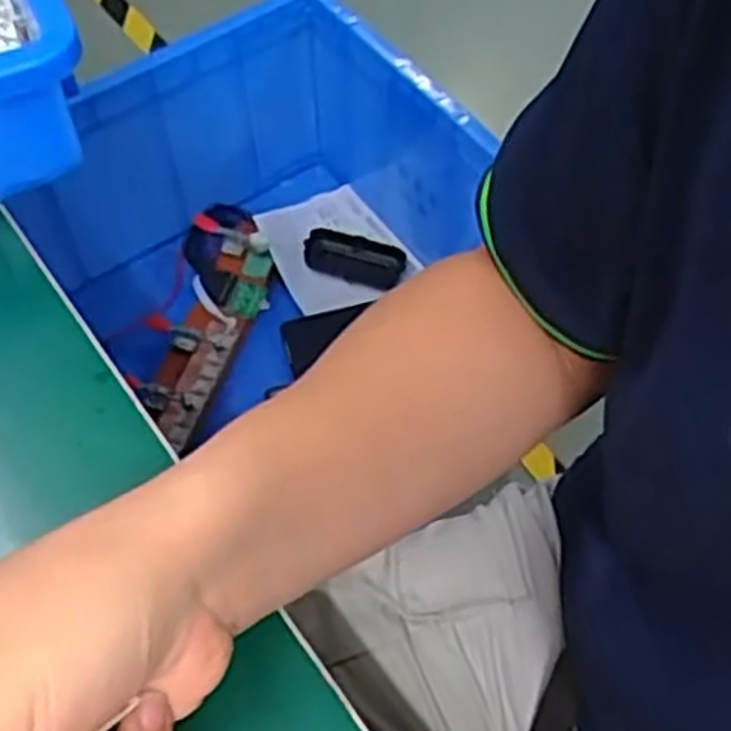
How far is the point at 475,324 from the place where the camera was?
389mm

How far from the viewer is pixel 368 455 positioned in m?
0.328

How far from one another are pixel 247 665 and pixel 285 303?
0.741m

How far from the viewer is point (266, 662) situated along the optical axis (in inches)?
12.94

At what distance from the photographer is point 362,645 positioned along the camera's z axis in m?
0.521

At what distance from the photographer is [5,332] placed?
424 mm

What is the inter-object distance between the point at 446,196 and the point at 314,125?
0.762 ft

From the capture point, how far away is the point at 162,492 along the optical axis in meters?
0.289

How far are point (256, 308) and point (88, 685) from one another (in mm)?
809

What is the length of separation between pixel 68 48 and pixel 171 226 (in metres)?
0.718

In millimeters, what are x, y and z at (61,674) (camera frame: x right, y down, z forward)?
(-75, 76, 240)

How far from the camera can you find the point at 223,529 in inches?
11.03

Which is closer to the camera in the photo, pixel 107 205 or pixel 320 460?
pixel 320 460

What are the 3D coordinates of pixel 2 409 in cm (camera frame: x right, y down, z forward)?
(-14.6, 1.8, 39.8)

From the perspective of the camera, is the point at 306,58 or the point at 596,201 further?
the point at 306,58

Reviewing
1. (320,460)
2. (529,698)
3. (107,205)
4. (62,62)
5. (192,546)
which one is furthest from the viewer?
(107,205)

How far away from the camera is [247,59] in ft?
3.353

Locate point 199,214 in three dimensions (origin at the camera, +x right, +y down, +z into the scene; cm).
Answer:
(-18.6, -16.9, 109.9)

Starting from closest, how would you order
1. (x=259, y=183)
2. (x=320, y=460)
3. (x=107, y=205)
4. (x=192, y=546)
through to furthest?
(x=192, y=546) < (x=320, y=460) < (x=107, y=205) < (x=259, y=183)

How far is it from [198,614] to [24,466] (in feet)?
0.458

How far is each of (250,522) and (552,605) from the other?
291 millimetres

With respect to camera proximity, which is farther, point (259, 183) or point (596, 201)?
point (259, 183)

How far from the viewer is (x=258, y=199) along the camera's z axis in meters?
1.160
